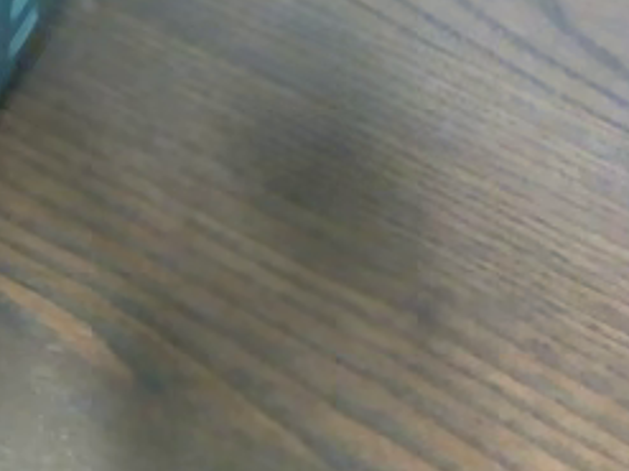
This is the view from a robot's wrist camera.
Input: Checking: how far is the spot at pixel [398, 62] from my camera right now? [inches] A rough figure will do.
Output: 15 inches
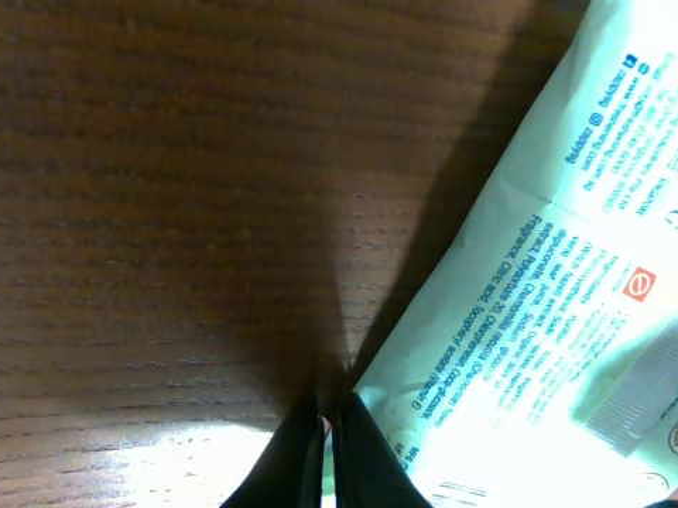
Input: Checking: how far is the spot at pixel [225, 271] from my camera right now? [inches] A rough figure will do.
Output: 3 inches
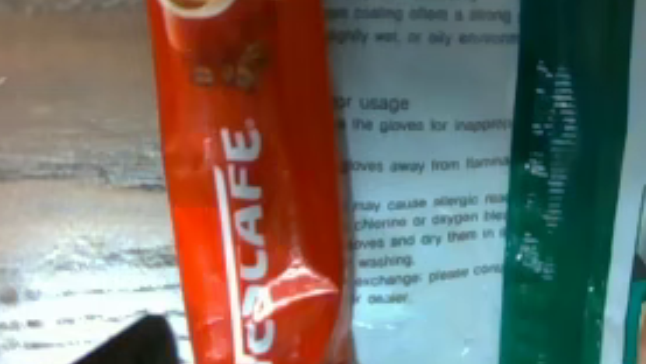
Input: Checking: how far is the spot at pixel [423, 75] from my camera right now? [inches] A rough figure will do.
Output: 5 inches
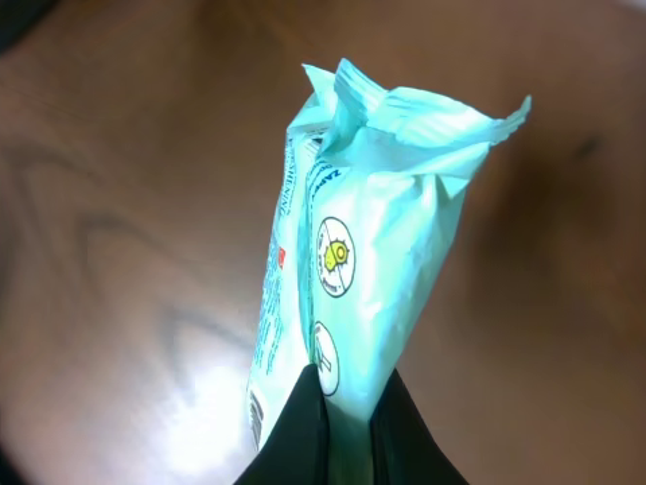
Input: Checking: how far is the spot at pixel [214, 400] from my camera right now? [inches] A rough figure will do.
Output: 13 inches
